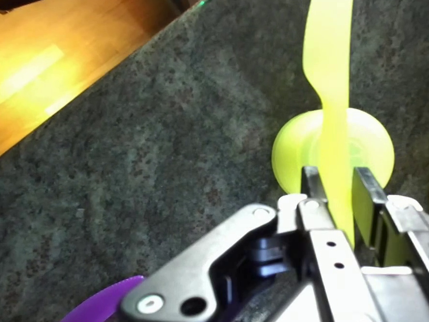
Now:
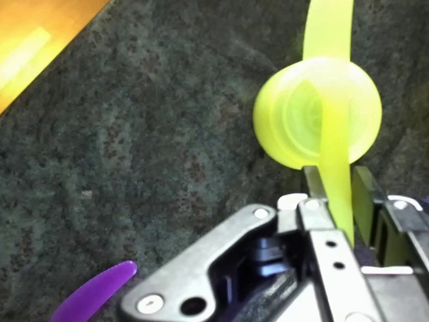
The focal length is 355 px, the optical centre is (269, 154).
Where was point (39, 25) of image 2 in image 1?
[53, 43]
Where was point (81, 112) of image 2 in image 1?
[115, 131]
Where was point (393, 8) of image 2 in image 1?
[403, 68]
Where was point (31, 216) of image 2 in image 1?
[53, 223]
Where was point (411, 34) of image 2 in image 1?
[417, 92]
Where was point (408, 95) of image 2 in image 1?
[411, 145]
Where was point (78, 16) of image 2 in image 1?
[93, 38]
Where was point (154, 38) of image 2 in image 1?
[190, 72]
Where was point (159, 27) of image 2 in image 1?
[195, 63]
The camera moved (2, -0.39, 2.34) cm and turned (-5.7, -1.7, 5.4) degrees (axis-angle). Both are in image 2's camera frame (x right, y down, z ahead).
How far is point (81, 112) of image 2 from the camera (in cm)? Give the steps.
Same point in image 1: (115, 131)
Lens distortion: small
Without the rotation = (115, 131) rotated by (5.7, 1.7, -5.4) degrees = (123, 110)
Parallax in x = 123 - 81 = 42 px
Pixels from centre = 123 - 269 = -146 px
Depth = (focal length × move right - pixels from centre × move ahead) / parallax = (355 × 2 - (-146) × 2.34) / 42 = (710 - (-341.64)) / 42 = 1051.64 / 42 = 25.0 cm
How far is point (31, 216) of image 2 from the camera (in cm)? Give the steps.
Same point in image 1: (53, 223)
Lens distortion: small
Without the rotation = (53, 223) rotated by (5.7, 1.7, -5.4) degrees = (76, 205)
Parallax in x = 76 - 31 = 45 px
Pixels from centre = 76 - 269 = -193 px
Depth = (focal length × move right - pixels from centre × move ahead) / parallax = (355 × 2 - (-193) × 2.34) / 45 = (710 - (-451.62)) / 45 = 1161.62 / 45 = 25.8 cm
